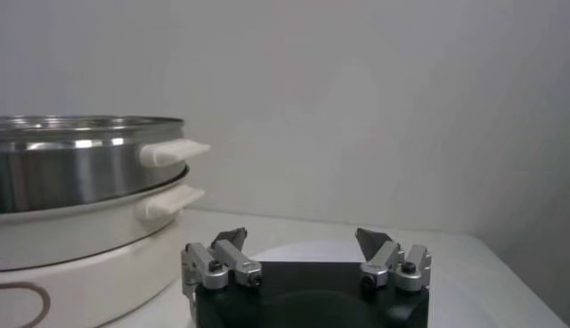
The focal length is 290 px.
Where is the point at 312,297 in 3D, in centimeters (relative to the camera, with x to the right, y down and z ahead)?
(1.1, 6.2, 13.7)

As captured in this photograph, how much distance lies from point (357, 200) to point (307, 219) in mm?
116

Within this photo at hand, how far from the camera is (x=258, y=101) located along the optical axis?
611mm

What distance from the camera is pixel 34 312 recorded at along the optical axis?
282 millimetres

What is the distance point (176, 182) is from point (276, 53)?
34.7cm

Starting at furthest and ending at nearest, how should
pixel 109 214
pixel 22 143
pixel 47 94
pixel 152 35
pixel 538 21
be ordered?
pixel 47 94 → pixel 152 35 → pixel 538 21 → pixel 109 214 → pixel 22 143

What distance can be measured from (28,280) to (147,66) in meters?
0.500

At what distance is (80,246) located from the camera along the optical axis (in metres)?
0.291

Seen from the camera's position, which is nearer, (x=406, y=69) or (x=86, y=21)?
(x=406, y=69)

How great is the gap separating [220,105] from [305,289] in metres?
0.545

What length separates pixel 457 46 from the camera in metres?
0.518

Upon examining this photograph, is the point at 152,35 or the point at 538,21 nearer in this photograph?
the point at 538,21

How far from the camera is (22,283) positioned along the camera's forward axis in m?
0.273

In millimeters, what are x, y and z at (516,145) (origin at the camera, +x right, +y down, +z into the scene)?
(424, -36, 538)

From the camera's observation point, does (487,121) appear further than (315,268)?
Yes

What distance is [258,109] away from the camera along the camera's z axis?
0.614 metres

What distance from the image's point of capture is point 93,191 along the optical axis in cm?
28.6

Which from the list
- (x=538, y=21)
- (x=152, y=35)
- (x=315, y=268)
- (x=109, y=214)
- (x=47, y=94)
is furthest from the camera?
(x=47, y=94)

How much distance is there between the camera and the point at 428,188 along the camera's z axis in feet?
1.914

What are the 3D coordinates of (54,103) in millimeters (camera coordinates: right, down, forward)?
(-577, -151, 713)

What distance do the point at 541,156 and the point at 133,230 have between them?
68.2 cm

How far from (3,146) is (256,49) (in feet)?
1.457

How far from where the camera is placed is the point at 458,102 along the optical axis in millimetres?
539
